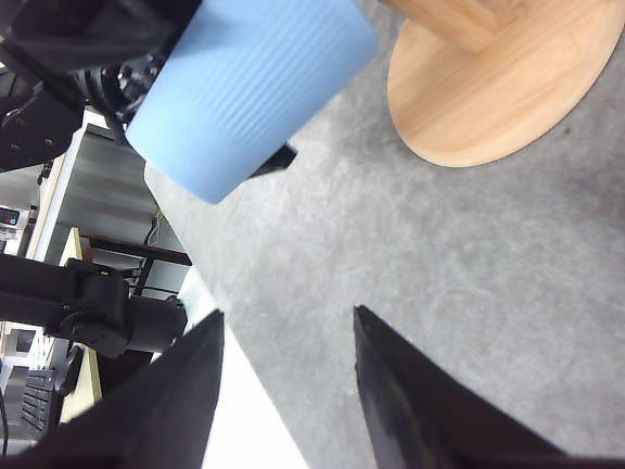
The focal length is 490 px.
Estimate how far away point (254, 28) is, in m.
0.186
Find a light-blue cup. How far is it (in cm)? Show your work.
Location: (276, 37)
Opposite edges: (191, 22), (300, 127)
Size in the image = √((300 − 191)² + (127 − 22)²) = 151 px
Actual size ≈ 6.2 cm
Distance = focal length × actual size / size in the image = 490 × 6.2 / 151 = 20.1 cm
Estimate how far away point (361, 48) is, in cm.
19.2
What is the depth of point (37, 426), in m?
1.015
